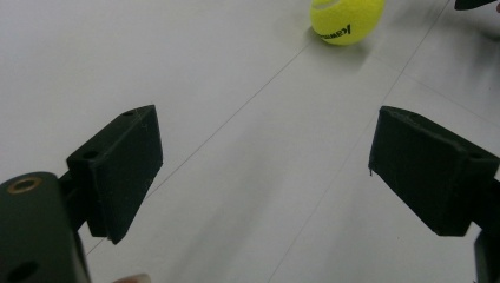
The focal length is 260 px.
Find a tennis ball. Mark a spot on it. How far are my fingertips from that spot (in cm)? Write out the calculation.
Where the fingertips would meet: pixel (261, 130), depth: about 10.8 cm
Tennis ball: pixel (344, 19), depth: about 22.3 cm
Forward = object depth - fingertip depth = 22.3 - 10.8 = 11.5 cm
Right of the fingertips: about 7.8 cm
Down from the fingertips: about -10.3 cm
Straight-line distance = sqrt(forward^2 + right^2 + down^2) = sqrt(11.5^2 + 7.8^2 + (-10.3)^2) = 17.3 cm
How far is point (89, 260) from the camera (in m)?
0.143
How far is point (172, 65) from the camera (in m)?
0.226
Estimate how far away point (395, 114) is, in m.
0.087
